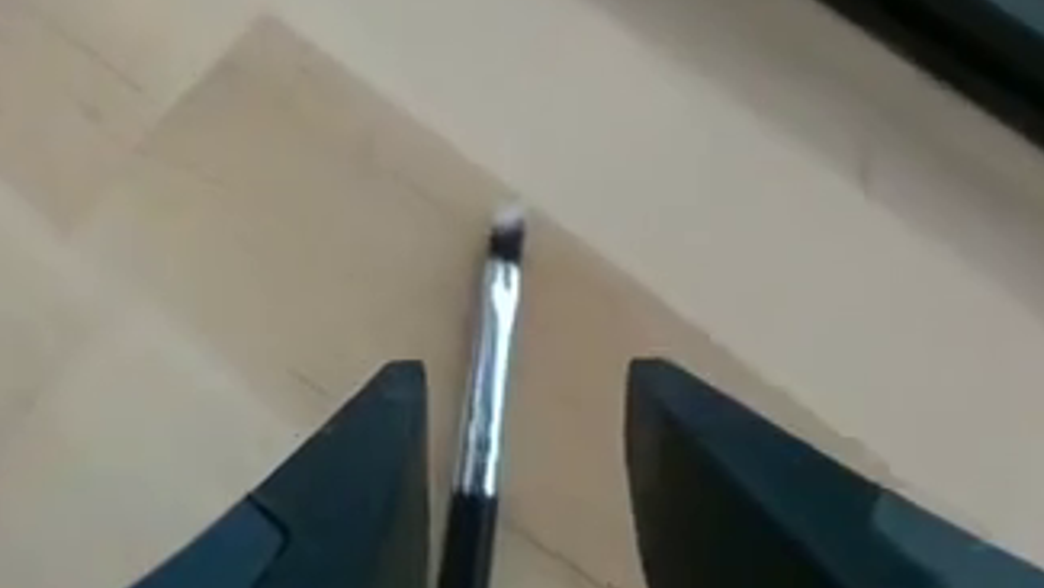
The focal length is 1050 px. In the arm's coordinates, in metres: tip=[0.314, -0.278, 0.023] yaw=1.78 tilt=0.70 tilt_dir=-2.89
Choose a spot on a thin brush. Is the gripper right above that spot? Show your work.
Thin brush: at (473, 470)
Where the gripper would land: (534, 451)
Offset right in the image ≈ -0.008 m
Offset up in the image ≈ -0.003 m
Image right, in the arm's axes = (cos(yaw), sin(yaw)) = (cos(1.78), sin(1.78)) = (-0.208, 0.978)
Image up, in the arm's axes = (-sin(yaw), cos(yaw)) = (-0.978, -0.208)
Move = offset right * image right + offset up * image up = -0.008 * (-0.208, 0.978) + (-0.003) * (-0.978, -0.208) = (0.005, -0.007) m
New position = tip + move = (0.314, -0.278) + (0.005, -0.007) = (0.319, -0.285) m
Distance to move = sqrt(0.005^2 + (-0.007)^2) = 0.009 m
Lined up (within 0.02 m)? 0.009 < 0.02, so yes
